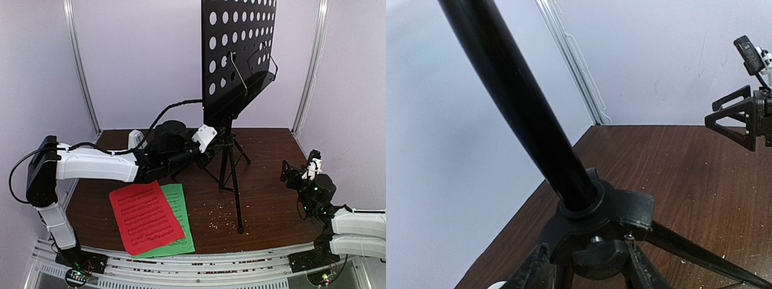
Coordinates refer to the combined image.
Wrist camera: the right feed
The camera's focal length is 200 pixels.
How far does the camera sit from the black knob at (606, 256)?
79mm

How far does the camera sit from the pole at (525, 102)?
70mm

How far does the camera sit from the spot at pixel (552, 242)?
95mm

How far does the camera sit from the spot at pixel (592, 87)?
725mm

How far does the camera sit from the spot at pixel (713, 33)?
378mm

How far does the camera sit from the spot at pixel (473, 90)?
451mm

